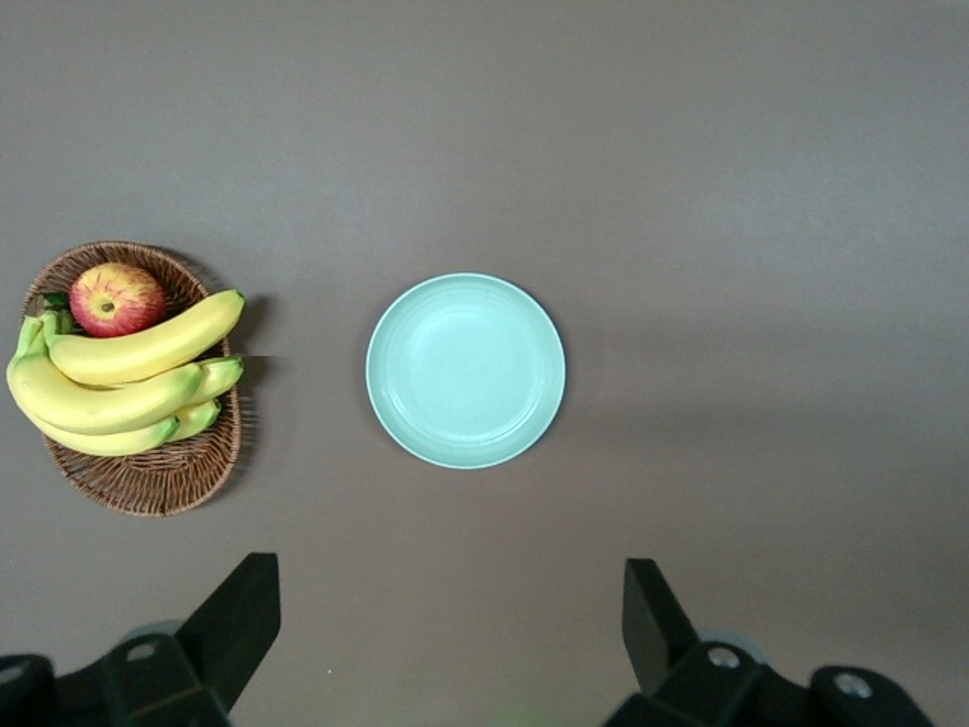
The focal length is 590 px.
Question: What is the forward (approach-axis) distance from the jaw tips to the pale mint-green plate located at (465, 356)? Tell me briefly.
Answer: Still 0.445 meters.

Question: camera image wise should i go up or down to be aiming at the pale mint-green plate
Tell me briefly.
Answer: Up.

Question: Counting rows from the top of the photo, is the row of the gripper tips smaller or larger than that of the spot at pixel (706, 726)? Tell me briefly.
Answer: The row number is smaller for the gripper tips.

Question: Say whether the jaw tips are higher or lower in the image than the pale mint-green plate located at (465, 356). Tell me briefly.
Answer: The jaw tips are lower in the image.

